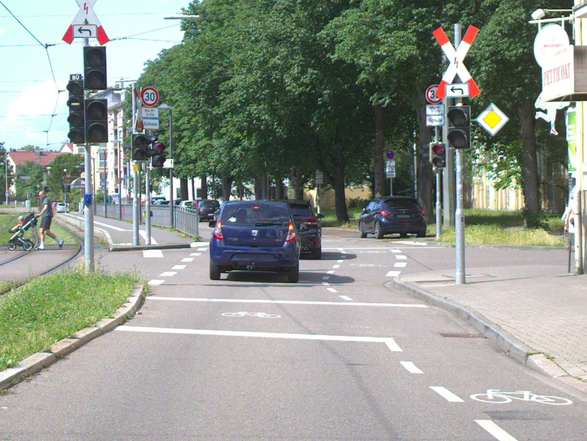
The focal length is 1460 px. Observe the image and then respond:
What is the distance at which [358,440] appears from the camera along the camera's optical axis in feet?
30.9

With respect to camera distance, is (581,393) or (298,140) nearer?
(581,393)

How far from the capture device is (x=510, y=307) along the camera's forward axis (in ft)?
66.1

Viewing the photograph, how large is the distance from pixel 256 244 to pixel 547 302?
8.04 metres

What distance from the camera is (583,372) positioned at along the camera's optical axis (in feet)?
44.2

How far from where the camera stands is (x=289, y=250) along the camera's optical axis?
27.0 metres

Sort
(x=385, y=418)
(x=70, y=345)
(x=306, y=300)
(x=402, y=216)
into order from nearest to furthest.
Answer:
(x=385, y=418), (x=70, y=345), (x=306, y=300), (x=402, y=216)

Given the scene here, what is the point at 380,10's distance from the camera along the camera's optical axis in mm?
45774

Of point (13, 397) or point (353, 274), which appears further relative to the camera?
point (353, 274)

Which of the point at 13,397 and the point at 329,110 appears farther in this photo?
the point at 329,110

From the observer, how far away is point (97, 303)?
61.0 feet

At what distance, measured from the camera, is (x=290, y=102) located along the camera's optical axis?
64590mm

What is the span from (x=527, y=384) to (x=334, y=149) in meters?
63.5

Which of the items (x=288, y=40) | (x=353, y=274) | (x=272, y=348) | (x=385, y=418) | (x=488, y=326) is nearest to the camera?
(x=385, y=418)

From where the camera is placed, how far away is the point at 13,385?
1121 cm

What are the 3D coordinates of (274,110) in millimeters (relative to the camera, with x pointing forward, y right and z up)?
(66401, -869, 4930)

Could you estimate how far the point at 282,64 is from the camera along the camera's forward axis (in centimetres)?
6467

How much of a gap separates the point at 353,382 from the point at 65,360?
2.68 meters

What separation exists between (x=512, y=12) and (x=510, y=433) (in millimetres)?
33399

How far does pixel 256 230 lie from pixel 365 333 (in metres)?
10.2

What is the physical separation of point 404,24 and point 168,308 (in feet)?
91.4

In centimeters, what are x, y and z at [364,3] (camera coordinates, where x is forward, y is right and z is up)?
(5498, 267, 807)

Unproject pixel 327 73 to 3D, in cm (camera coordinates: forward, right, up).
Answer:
(5678, 131, 565)
